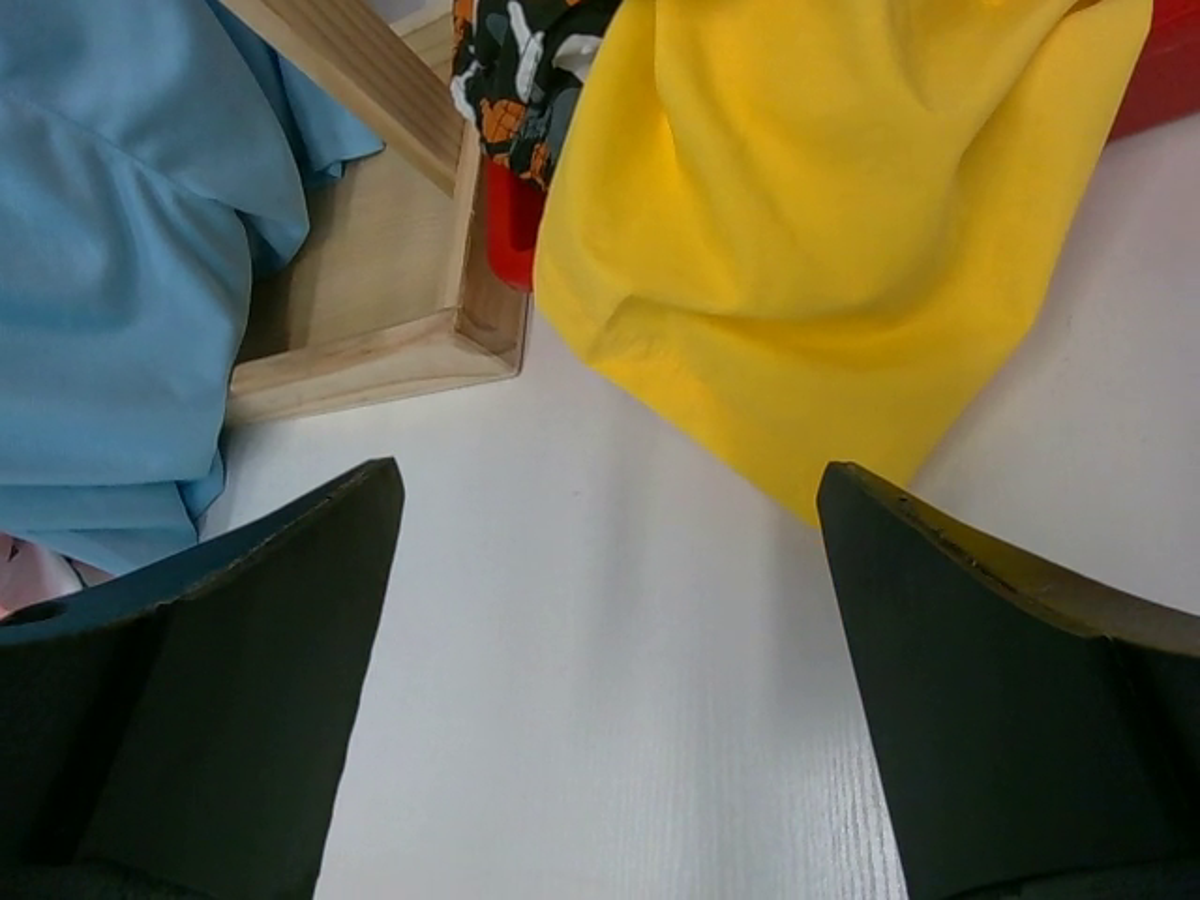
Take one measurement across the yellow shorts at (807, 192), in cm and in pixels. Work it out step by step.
True size ~ 16.7 cm
Endpoints: (580, 101), (1044, 287)
Size in the image = sqrt((1044 - 580)**2 + (287 - 101)**2) = 500 px
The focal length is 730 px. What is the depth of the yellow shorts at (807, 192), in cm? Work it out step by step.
Depth = focal length * true size / size in the image = 730 * 16.7 / 500 = 24.4 cm
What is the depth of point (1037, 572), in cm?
9.0
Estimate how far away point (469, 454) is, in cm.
39.3
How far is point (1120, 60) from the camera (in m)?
0.214
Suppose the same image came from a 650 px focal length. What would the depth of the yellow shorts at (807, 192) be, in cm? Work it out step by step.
Depth = focal length * true size / size in the image = 650 * 16.7 / 500 = 21.7 cm
